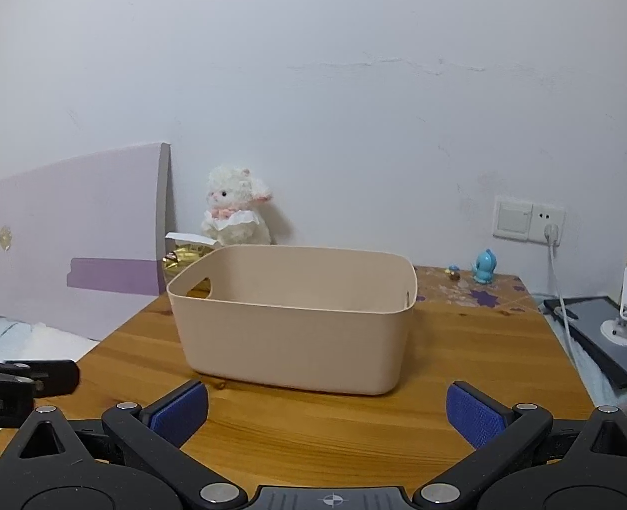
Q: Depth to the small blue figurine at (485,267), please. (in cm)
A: approx. 71.8 cm
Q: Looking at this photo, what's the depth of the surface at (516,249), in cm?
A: approx. 76.5 cm
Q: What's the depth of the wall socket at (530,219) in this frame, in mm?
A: approx. 734 mm
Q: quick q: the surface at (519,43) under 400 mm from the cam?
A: no
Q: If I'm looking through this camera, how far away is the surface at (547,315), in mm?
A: approx. 686 mm
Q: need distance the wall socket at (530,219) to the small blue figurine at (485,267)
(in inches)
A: approx. 6.6 in
